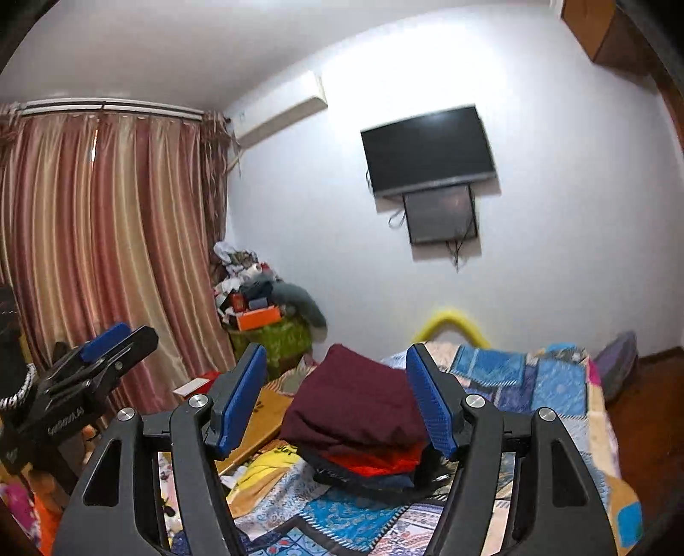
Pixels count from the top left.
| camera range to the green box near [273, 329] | 1.6 metres. |
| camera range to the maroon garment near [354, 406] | 0.4 metres. |
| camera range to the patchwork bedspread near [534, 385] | 0.5 metres. |
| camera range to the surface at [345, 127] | 1.5 metres. |
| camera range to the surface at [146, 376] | 1.3 metres. |
